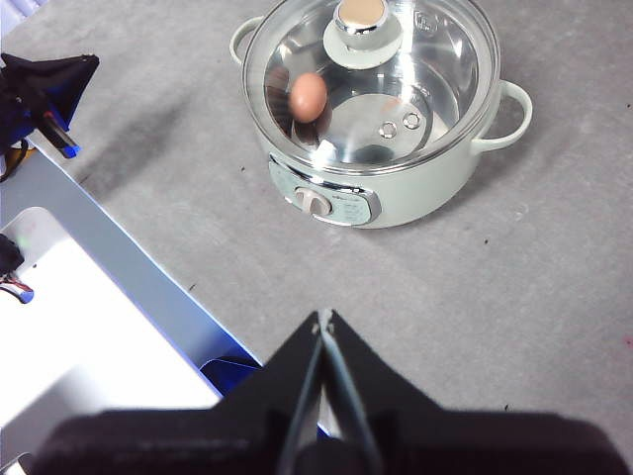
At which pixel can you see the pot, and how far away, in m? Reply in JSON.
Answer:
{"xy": [396, 193], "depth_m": 0.404}

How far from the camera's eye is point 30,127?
448 millimetres

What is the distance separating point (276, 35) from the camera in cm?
45.3

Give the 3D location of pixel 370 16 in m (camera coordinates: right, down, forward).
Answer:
(0.038, -0.179, 0.365)

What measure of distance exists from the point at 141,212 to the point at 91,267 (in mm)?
85

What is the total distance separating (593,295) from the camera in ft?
1.46

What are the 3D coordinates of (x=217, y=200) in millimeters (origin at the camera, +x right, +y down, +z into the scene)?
(-130, -43, 541)

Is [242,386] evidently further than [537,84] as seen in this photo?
No

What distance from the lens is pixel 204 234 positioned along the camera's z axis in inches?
20.73

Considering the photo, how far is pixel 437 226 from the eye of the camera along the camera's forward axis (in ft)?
1.62

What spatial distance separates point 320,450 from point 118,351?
1.521 ft

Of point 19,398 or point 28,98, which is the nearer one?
point 28,98

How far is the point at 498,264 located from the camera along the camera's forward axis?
1.535ft

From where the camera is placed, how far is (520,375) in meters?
0.43

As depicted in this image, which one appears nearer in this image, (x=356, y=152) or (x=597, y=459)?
(x=597, y=459)

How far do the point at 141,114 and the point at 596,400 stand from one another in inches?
24.40

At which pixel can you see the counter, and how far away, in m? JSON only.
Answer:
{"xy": [514, 298], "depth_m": 0.453}

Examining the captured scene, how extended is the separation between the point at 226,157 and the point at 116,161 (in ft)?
0.49

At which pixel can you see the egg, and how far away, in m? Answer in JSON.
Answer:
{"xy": [309, 96], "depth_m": 0.470}

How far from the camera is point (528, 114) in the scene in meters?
0.39
